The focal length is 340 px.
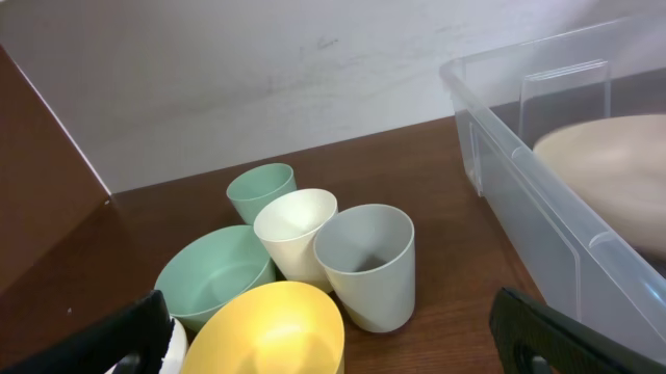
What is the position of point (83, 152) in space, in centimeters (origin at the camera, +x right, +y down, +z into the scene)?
(-49.8, -7.1, 66.5)

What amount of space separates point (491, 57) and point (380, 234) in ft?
0.86

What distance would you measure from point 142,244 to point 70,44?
370 millimetres

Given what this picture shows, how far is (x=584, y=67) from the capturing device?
385 millimetres

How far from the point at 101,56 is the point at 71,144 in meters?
0.20

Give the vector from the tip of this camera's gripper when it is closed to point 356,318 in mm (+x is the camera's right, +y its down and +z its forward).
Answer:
(18, 69, 170)

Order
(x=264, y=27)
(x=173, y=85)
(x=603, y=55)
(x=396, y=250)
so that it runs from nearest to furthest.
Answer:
(x=396, y=250), (x=603, y=55), (x=264, y=27), (x=173, y=85)

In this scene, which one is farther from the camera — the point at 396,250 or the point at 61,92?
the point at 61,92

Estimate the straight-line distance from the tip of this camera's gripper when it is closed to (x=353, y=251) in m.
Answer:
0.20

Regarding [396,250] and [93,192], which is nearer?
[396,250]

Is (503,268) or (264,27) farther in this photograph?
(264,27)

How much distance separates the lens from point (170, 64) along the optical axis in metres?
0.57

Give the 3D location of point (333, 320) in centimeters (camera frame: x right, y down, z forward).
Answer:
(-0.1, 10.1, 25.5)

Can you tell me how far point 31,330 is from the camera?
393mm

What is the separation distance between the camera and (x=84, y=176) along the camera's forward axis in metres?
0.66

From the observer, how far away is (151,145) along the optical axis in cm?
65.2

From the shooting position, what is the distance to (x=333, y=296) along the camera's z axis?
314 millimetres

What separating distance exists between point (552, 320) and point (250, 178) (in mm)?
361

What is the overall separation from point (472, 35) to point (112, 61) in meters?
0.60

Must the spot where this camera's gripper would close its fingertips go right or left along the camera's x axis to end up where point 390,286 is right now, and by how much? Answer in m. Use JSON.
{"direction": "right", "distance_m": 0.040}

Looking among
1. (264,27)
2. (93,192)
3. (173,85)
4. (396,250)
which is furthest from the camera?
(93,192)

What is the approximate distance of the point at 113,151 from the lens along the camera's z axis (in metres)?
0.66

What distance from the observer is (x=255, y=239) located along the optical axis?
37.3 cm

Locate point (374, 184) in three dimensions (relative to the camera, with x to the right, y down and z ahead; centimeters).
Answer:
(5.5, -0.5, 46.9)

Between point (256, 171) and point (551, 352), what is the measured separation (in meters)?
0.36

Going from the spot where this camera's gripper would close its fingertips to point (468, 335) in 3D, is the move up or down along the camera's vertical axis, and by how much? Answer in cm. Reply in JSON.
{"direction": "down", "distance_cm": 7.7}

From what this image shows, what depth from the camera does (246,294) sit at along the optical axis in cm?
28.0
